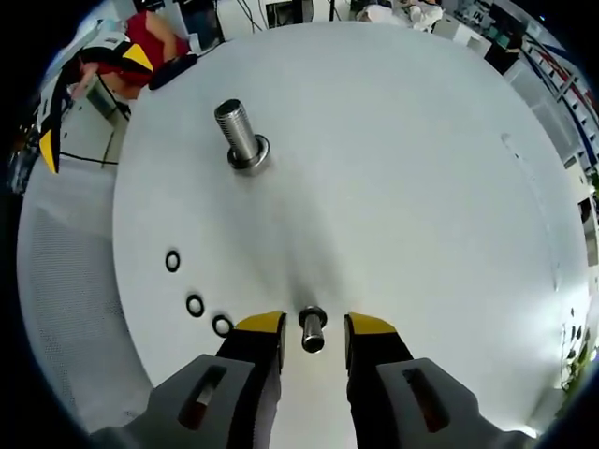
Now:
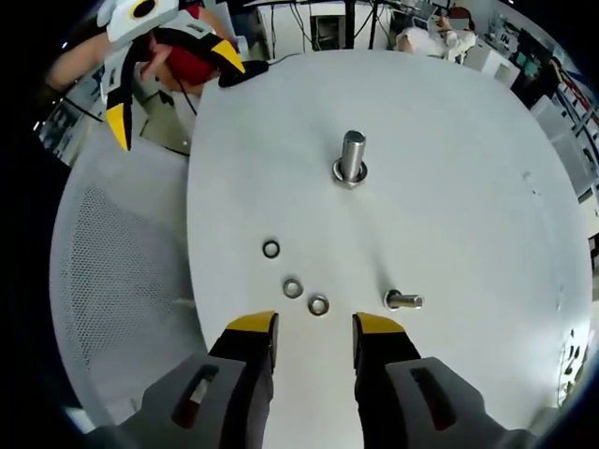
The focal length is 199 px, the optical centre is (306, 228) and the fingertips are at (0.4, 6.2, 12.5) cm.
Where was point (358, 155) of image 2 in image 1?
[244, 129]
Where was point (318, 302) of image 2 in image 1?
[223, 320]
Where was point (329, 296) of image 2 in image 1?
[233, 312]
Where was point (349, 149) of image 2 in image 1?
[226, 124]
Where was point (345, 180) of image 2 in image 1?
[245, 164]
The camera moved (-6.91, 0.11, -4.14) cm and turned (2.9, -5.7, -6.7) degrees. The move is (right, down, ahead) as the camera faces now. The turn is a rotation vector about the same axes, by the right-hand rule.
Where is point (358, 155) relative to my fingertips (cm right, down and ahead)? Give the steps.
Same point in image 1: (244, 129)
Lens distortion: too large to triangulate
Depth ≈ 16.4 cm
Right of the camera ≈ 4.6 cm
Down from the camera ≈ -6.5 cm
Offset = (right, down, depth) - fingertips = (4.6, -6.5, 16.4) - (0.4, 6.2, 12.5) = (4.2, -12.7, 3.9) cm
Is that point where the fingertips would close? no
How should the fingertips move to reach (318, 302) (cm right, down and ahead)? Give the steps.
Same point in image 1: (223, 320)
Lens distortion: too large to triangulate
Depth ≈ 17.5 cm
Right of the camera ≈ 1.1 cm
Down from the camera ≈ 6.8 cm
Offset = (right, down, depth) - fingertips = (1.1, 6.8, 17.5) - (0.4, 6.2, 12.5) = (0.7, 0.6, 5.0) cm
Is that point where the fingertips would close? no
